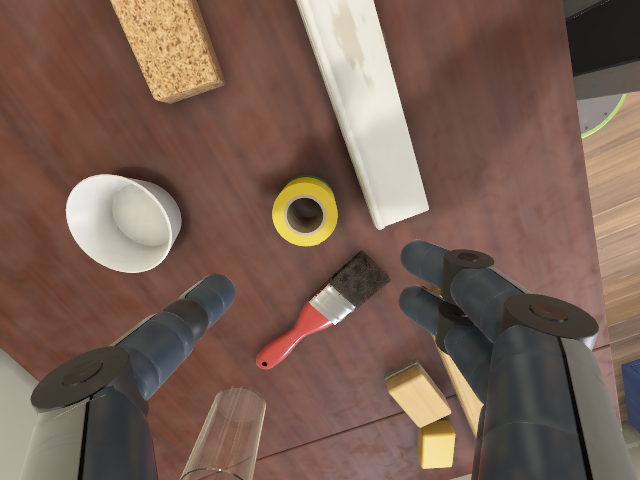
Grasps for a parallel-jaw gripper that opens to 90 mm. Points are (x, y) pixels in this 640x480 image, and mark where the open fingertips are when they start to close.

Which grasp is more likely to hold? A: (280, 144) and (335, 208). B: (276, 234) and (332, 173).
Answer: B

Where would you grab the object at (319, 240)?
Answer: [[266, 199], [345, 216]]

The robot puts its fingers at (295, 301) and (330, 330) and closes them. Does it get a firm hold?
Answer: Yes

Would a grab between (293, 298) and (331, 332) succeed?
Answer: Yes

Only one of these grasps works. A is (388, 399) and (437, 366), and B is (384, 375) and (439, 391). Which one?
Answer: A

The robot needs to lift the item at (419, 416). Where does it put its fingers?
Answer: [[383, 389], [443, 379]]

